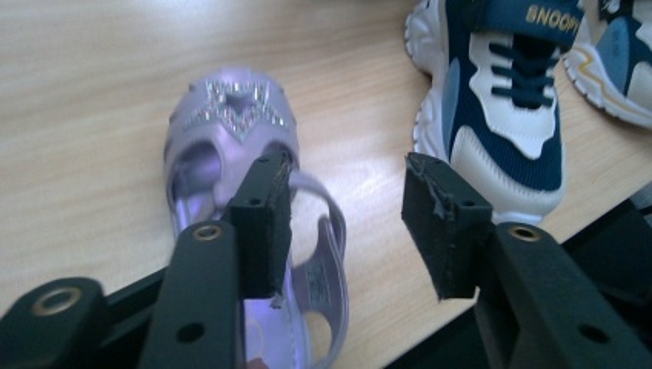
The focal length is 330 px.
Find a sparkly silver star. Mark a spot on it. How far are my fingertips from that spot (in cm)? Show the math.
Where the fingertips would meet: pixel (340, 170), depth ≈ 10.8 cm
Sparkly silver star: pixel (236, 105), depth ≈ 15.6 cm
Forward = object depth − fingertip depth = 15.6 − 10.8 = 4.8 cm
Right of the fingertips ≈ -4.7 cm
Down from the fingertips ≈ -3.3 cm
Straight-line distance = √(forward² + right² + down²) = √(4.8² + (-4.7)² + (-3.3)²) = 7.5 cm
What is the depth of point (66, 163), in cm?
17.6
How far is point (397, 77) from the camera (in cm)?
27.1
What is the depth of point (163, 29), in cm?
23.7
